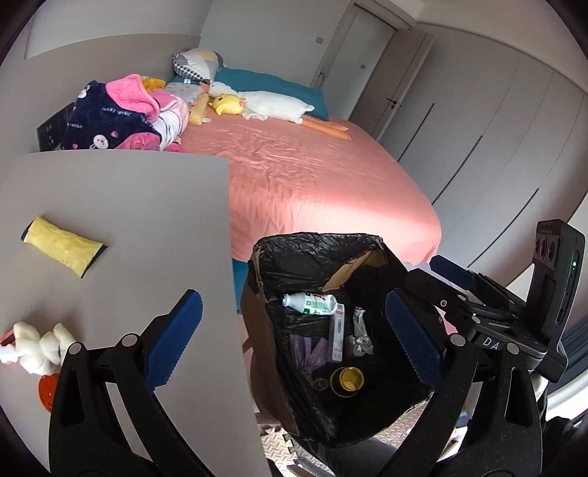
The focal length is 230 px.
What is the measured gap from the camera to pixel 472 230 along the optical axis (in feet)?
5.130

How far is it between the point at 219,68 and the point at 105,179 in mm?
1890

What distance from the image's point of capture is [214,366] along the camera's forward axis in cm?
16.2

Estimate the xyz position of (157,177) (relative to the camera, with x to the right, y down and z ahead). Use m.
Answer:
(-0.206, -0.085, 0.287)

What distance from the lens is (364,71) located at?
11.119 ft

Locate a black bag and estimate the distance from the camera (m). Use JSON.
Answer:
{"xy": [316, 253], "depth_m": 0.472}

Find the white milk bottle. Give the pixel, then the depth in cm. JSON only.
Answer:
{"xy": [311, 303], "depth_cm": 53.7}

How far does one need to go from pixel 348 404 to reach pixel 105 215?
0.573m

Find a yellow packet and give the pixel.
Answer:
[63, 245]

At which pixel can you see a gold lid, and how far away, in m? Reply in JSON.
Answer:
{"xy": [347, 380], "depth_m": 0.421}

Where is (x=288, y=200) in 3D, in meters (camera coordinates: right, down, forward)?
(-0.026, -0.133, 0.890)

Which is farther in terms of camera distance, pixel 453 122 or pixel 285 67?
pixel 285 67

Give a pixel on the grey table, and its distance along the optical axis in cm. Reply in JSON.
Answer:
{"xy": [129, 206], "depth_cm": 23.4}

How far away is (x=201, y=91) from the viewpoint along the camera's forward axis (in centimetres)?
122.4

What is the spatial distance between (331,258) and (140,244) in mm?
395

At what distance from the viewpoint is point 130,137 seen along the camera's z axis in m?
0.365

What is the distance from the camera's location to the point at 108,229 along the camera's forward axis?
0.201m

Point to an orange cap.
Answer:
(47, 390)

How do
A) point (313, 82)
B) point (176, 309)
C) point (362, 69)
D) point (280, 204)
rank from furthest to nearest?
point (362, 69), point (313, 82), point (280, 204), point (176, 309)

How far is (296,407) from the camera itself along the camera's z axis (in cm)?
24.7

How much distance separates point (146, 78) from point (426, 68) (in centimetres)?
288.9

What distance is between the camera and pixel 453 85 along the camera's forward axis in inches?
61.98

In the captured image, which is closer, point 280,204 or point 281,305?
point 281,305
